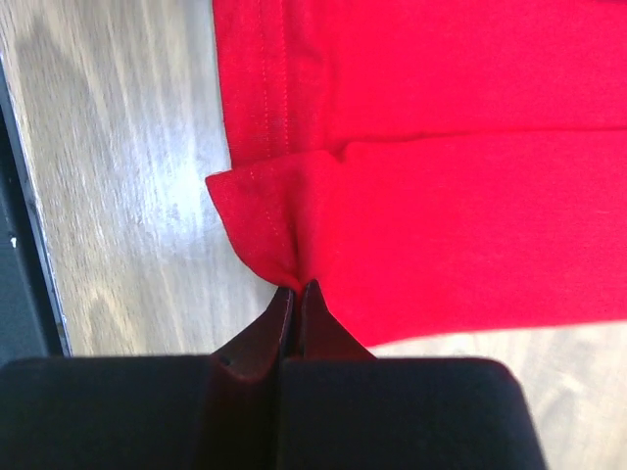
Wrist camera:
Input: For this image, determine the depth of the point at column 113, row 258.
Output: 162mm
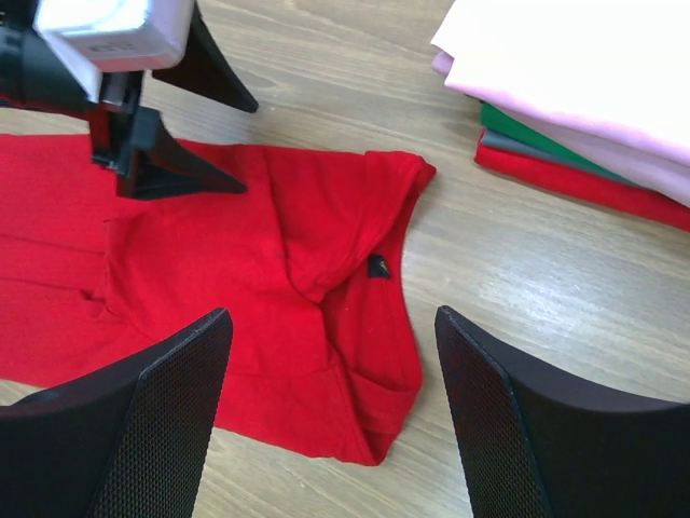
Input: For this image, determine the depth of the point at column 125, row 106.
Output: 221mm
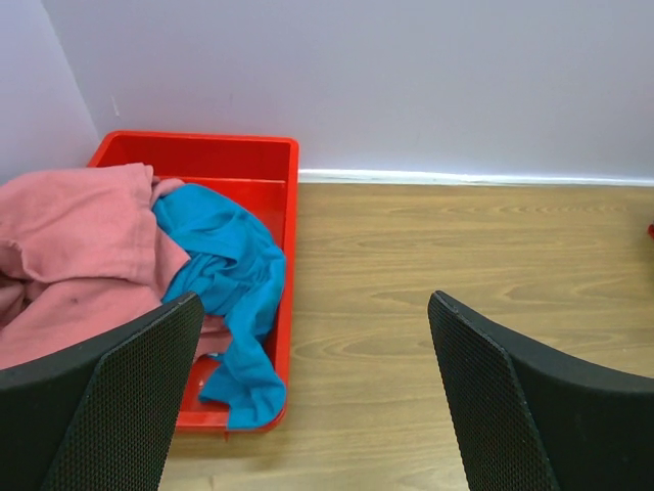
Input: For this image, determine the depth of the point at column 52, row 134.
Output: 510mm
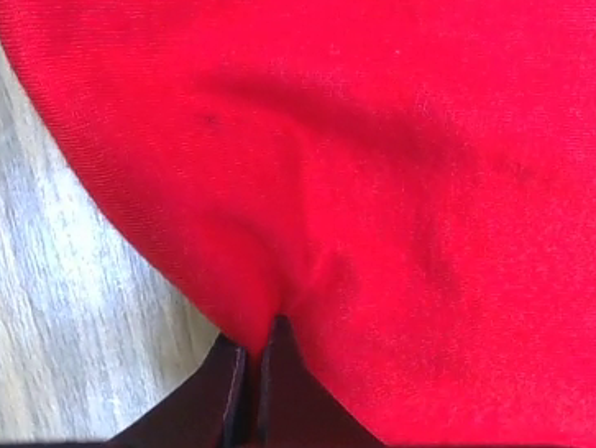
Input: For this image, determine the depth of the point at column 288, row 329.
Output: 135mm
